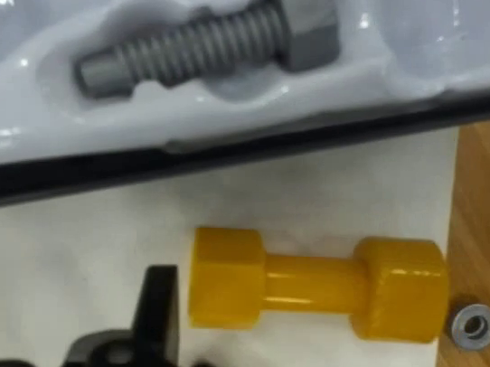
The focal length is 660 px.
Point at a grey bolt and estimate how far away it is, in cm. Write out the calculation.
Position in the image: (210, 42)
Edge pixels: (78, 86), (336, 10)
Size in pixels = √((336 - 78)² + (86 - 10)²) = 269 px
Physical size ≈ 5.4 cm
Distance from the camera = focal length × physical size / size in pixels = 660 × 5.4 / 269 = 13.2 cm
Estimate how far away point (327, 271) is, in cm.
18.4
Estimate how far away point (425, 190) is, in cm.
19.7
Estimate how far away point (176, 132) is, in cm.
13.6
